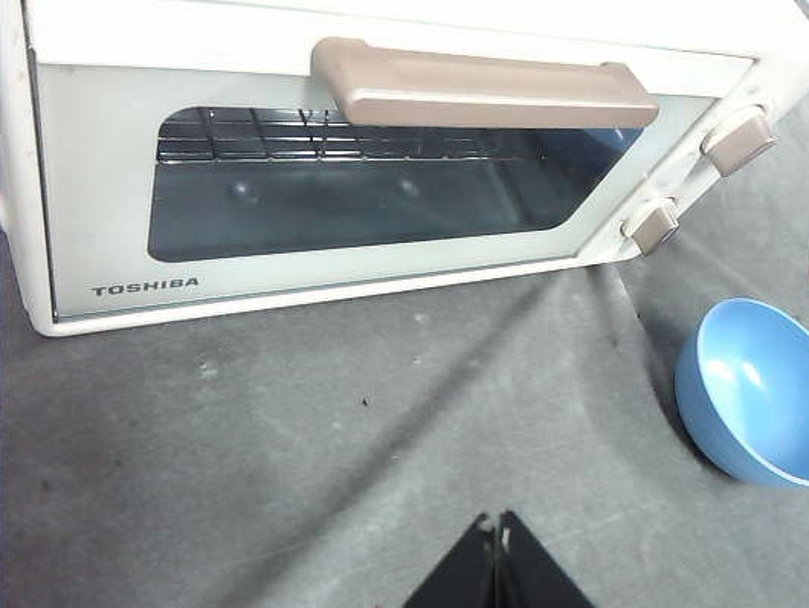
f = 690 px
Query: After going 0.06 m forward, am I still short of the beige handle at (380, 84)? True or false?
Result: True.
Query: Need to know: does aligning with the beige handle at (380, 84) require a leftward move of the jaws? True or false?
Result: True.
